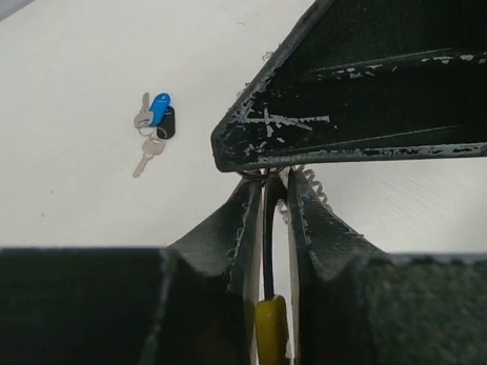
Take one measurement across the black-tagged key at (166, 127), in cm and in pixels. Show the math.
Physical span ≈ 3.0 cm
Edge pixels: (161, 137), (174, 116)
Span in the image = √((174 - 161)² + (137 - 116)²) = 25 px
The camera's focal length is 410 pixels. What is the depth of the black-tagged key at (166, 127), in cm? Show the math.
Depth = focal length × physical span / span in the image = 410 × 3.0 / 25 = 49.2 cm
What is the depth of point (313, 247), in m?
0.079
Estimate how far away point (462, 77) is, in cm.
10.4
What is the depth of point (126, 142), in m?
0.474
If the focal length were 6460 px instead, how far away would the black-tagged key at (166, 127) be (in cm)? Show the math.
Depth = focal length × physical span / span in the image = 6460 × 3.0 / 25 = 775.2 cm
